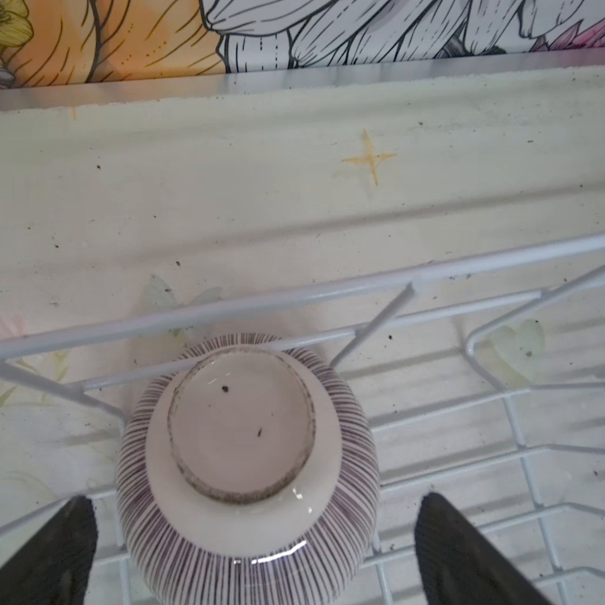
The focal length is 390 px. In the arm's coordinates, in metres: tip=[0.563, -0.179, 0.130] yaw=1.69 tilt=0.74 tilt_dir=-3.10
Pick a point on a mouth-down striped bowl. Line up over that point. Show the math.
Mouth-down striped bowl: at (247, 567)
Where the gripper would land: (249, 502)
Gap right in the image ~ 0.001 m
Gap up in the image ~ -0.019 m
Image right, in the arm's axes = (cos(yaw), sin(yaw)) = (cos(1.69), sin(1.69)) = (-0.119, 0.993)
Image up, in the arm's axes = (-sin(yaw), cos(yaw)) = (-0.993, -0.119)
Move = gap right * image right + gap up * image up = 0.001 * (-0.119, 0.993) + (-0.019) * (-0.993, -0.119) = (0.019, 0.003) m
New position = tip + move = (0.563, -0.179) + (0.019, 0.003) = (0.582, -0.176) m
Length of the move = sqrt(0.019**2 + 0.003**2) = 0.019 m
Lined up to begin with (within 0.02 m)? 0.019 < 0.02, so yes
